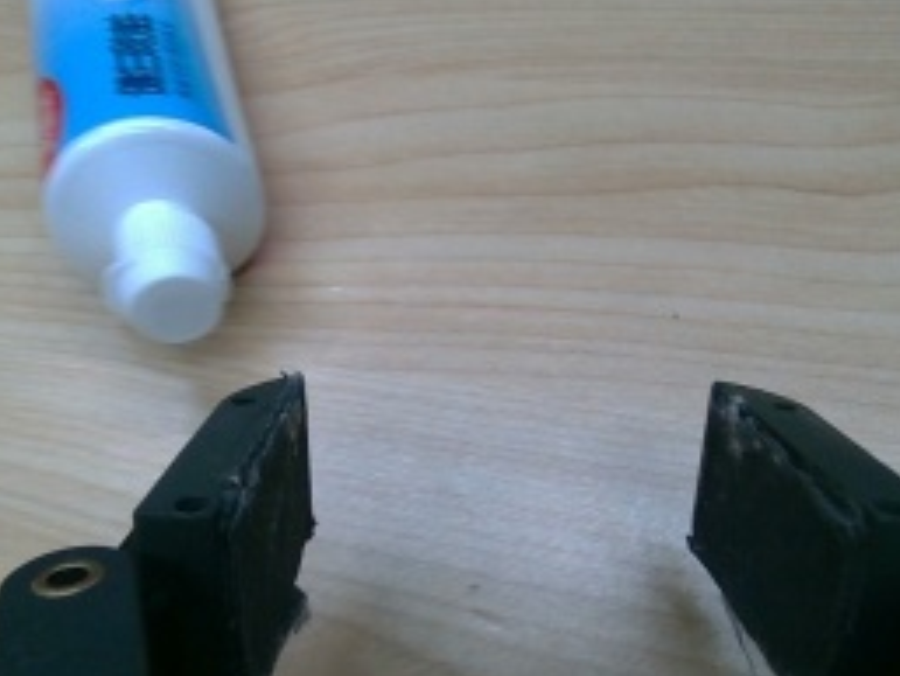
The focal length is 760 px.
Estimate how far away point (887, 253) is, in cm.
14.9
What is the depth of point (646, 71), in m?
0.182
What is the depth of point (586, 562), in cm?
12.1
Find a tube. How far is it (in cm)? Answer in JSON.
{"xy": [138, 131], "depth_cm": 12.5}
